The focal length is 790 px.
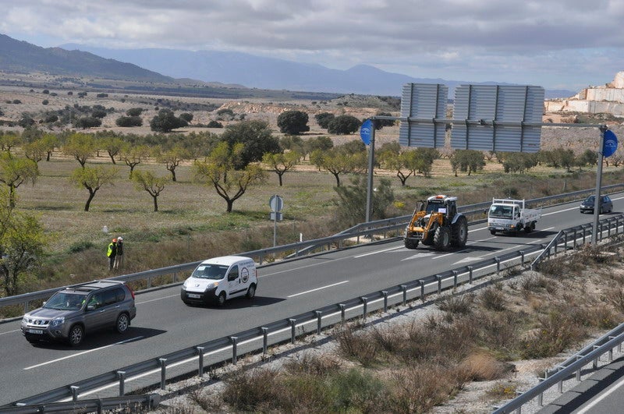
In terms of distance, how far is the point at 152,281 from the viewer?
27.5m

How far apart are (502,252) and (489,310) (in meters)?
10.8

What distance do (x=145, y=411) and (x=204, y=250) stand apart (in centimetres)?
2021

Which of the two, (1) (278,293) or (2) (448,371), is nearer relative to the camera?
(2) (448,371)

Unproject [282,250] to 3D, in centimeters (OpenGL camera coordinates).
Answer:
(-116, -174, -3144)

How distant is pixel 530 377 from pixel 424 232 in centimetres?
1762

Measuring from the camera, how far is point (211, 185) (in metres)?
60.1

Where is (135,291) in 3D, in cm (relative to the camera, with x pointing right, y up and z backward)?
(-577, -275, -2581)

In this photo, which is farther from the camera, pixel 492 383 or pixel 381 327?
pixel 381 327

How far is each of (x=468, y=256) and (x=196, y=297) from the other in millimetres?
14046

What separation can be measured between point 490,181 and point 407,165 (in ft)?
28.1

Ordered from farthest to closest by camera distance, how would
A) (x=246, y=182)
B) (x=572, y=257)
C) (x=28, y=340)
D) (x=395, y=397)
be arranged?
(x=246, y=182), (x=572, y=257), (x=28, y=340), (x=395, y=397)

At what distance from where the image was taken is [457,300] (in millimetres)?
23203

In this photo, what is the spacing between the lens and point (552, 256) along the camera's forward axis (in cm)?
3231

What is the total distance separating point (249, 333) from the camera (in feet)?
57.1

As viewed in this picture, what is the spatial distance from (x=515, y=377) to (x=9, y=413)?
10.2 metres

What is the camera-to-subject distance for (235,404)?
571 inches

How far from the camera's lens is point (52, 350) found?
1828 centimetres

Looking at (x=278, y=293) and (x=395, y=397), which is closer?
(x=395, y=397)

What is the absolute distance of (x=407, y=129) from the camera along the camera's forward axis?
37.4m

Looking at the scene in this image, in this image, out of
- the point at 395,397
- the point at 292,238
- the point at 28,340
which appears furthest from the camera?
the point at 292,238

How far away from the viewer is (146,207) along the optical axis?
5788 centimetres

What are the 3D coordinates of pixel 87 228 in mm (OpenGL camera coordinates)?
(-13236, -1243, -46656)
